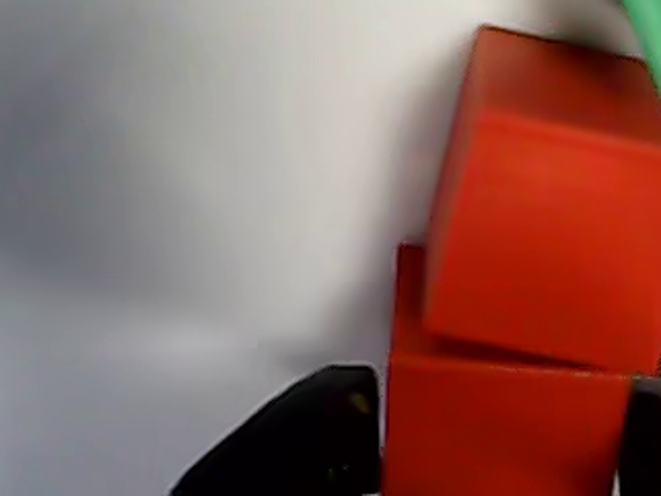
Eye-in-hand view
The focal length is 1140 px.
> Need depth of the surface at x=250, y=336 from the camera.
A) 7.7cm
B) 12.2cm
B
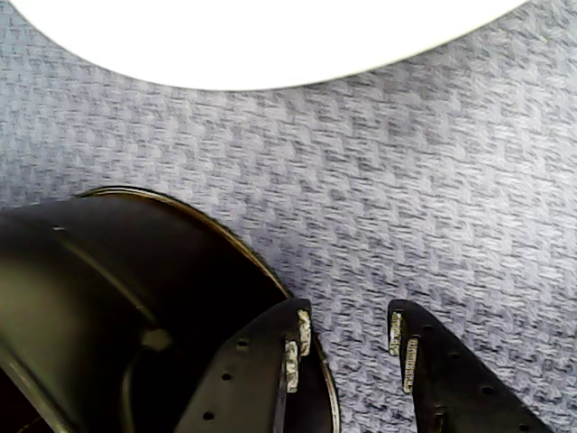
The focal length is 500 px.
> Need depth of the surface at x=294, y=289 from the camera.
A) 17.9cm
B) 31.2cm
A
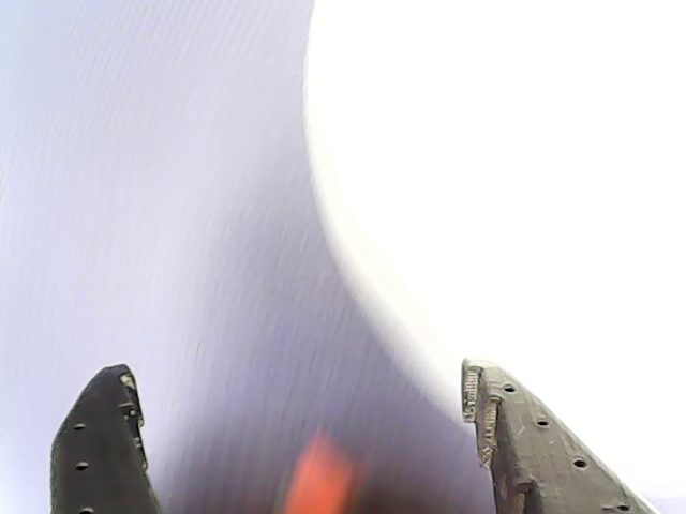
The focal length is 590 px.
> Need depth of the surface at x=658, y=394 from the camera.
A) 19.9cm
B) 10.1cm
A
